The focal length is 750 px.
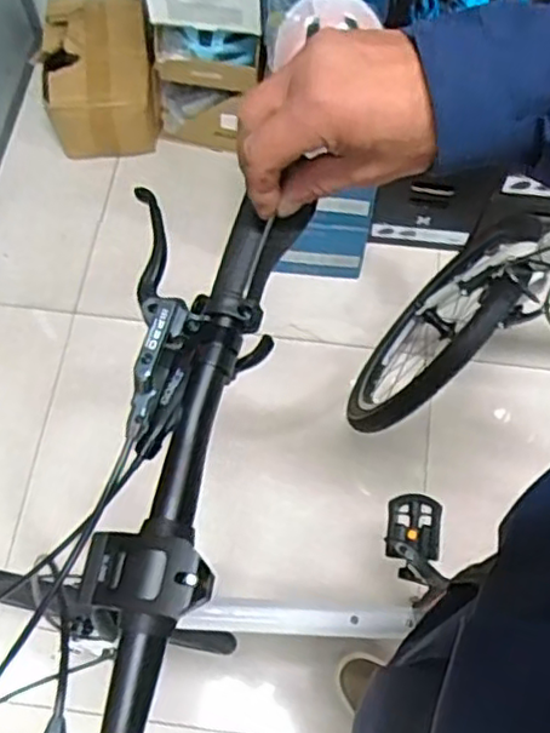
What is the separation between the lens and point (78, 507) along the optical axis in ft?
4.625

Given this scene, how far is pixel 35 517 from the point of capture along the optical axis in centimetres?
138.9

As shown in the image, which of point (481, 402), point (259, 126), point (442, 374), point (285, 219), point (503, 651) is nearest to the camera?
point (503, 651)

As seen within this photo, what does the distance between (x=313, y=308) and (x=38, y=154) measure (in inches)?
27.50

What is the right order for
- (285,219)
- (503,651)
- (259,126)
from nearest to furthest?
(503,651) < (259,126) < (285,219)

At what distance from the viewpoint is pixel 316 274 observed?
1.615 metres

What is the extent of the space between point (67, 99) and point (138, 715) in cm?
145.3

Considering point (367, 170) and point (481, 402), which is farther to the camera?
point (481, 402)

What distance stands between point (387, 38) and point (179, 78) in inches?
51.97

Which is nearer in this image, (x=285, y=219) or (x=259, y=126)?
(x=259, y=126)

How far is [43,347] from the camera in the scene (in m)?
1.586

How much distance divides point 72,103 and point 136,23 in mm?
279

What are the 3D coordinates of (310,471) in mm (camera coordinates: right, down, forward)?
(70, 207, 1453)

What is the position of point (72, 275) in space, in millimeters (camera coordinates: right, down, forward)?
(-445, -198, 1657)

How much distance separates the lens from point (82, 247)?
168.6cm

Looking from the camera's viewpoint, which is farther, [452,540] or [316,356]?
[316,356]

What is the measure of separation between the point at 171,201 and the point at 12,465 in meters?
0.738

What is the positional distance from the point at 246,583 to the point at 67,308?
0.714 metres

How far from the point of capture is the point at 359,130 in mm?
388

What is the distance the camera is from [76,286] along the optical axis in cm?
165.5

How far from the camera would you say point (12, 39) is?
62.58 inches

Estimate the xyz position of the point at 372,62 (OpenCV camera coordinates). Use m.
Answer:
(0.050, -0.154, 0.384)

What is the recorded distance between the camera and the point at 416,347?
4.997 feet
